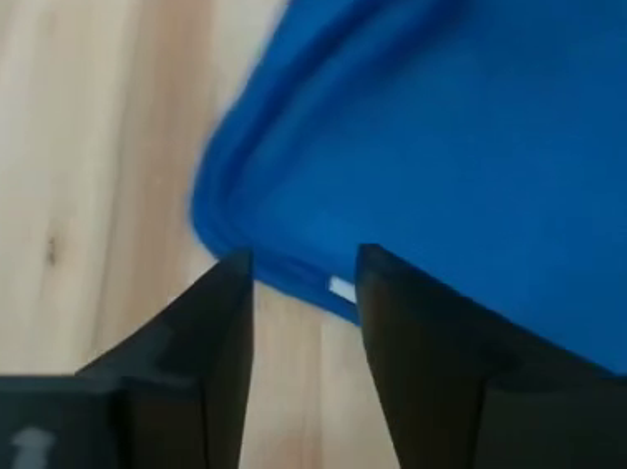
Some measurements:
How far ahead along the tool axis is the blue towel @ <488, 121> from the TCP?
6.5 cm
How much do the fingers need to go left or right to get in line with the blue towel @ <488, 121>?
6.3 cm right
